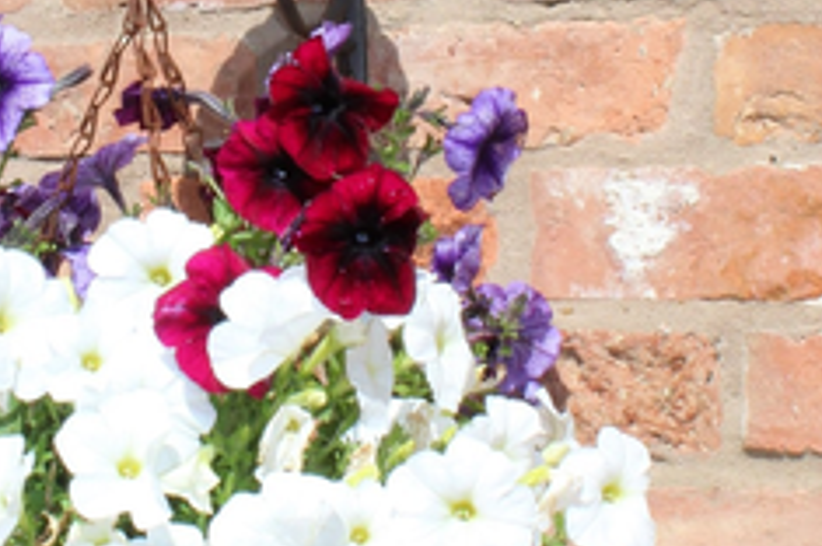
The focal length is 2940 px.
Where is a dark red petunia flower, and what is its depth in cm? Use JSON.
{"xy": [365, 243], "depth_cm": 147.7}
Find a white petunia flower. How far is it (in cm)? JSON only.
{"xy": [463, 519], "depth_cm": 149.5}
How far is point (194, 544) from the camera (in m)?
1.479
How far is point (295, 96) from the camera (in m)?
1.522
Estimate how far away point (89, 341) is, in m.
1.517
